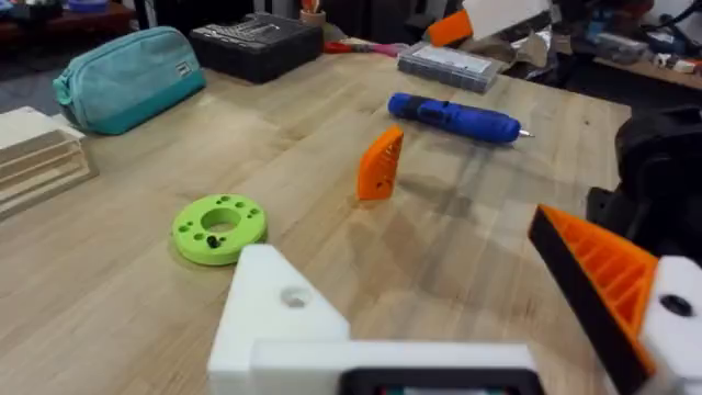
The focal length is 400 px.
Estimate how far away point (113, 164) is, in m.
0.484
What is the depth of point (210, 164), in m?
0.503
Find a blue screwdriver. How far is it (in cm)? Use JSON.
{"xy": [455, 116], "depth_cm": 60.8}
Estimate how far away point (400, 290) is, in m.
0.369
